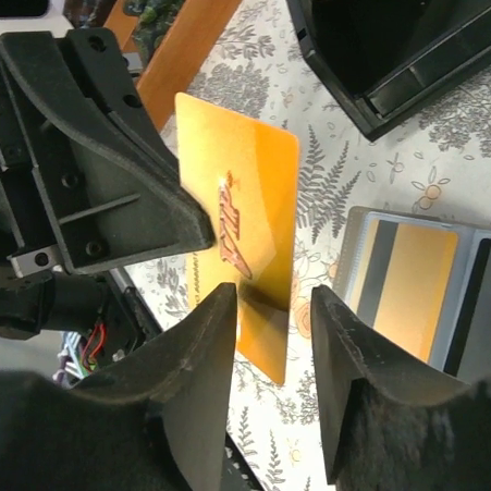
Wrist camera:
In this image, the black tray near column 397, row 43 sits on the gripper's right.
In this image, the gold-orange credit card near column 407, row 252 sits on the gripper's right.
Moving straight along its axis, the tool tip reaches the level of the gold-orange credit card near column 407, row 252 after 8.6cm.
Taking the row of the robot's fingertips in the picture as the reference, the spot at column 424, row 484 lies below it.
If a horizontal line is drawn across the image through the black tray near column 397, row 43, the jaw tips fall below it.
